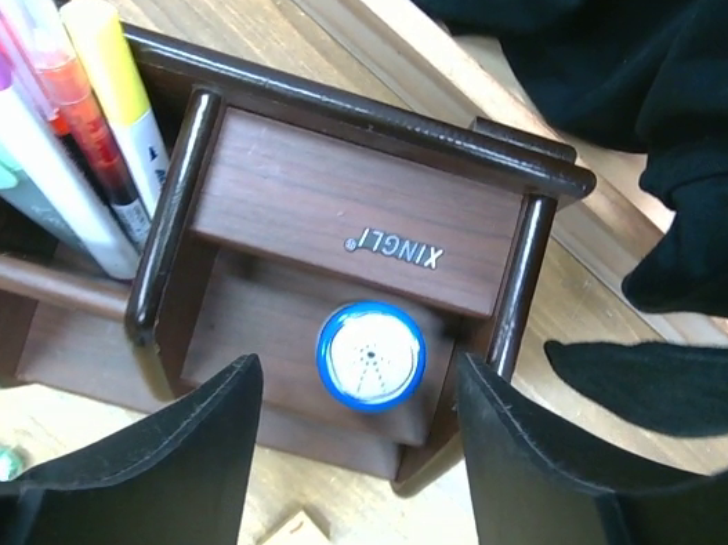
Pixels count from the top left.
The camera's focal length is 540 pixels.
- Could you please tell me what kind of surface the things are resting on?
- They are resting on a light-coloured wooden surface.
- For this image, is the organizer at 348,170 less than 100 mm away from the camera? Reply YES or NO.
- NO
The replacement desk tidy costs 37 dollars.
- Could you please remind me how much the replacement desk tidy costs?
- The replacement desk tidy costs 37 dollars.
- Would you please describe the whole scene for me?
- A dark brown wooden organizer with XINGLI lettering holds several markers in one section and a round white object with a blue rim in another. Black fabric lies to the upper right, and two dark gripper fingers reach in from the bottom. Everything is seen from above over pale wood.
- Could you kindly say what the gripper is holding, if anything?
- The gripper's fingers are open and do not appear to be holding anything.
